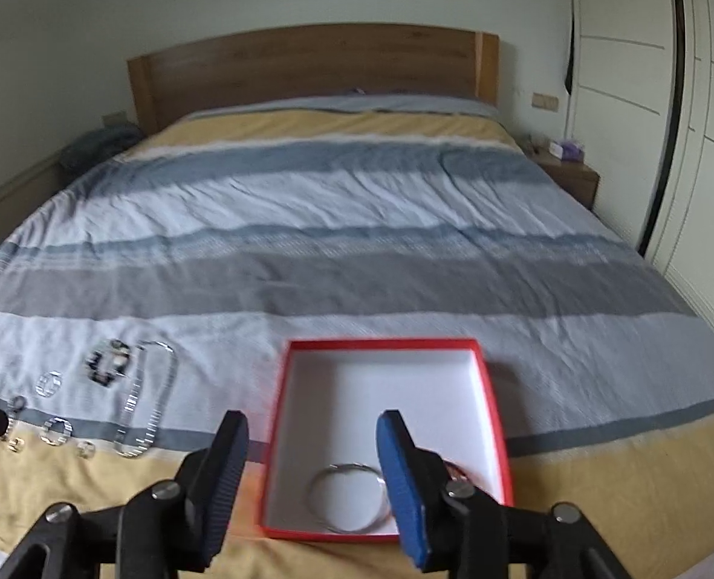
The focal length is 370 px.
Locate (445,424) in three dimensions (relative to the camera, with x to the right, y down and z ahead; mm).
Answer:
(91, 133, 347)

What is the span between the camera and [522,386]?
0.377 meters

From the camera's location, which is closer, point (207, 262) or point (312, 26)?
point (207, 262)

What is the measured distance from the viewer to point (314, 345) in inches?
15.45

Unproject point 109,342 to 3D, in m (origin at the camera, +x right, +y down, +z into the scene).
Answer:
(-0.337, 0.068, 0.422)

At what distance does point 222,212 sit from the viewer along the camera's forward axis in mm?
751

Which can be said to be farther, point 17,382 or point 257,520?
point 17,382

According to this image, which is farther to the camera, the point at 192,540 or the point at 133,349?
the point at 133,349

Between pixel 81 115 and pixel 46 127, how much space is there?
279 mm

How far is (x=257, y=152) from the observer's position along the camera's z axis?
113.4cm

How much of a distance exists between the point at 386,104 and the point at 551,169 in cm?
82.1

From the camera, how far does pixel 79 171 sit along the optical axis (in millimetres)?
1463

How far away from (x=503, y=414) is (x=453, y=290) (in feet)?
0.693

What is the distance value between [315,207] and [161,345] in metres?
0.438

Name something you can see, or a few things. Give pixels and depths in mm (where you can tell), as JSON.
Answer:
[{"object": "wooden headboard", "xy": [311, 67], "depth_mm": 1534}, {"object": "dark bead bracelet", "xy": [108, 364]}, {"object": "bedside table", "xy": [568, 173], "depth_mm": 1528}, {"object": "silver chain necklace", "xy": [149, 399]}, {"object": "thin silver bangle", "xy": [349, 499]}]

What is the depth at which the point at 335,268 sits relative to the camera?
56.6 centimetres

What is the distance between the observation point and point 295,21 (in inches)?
56.03

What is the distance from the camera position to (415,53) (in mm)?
1507
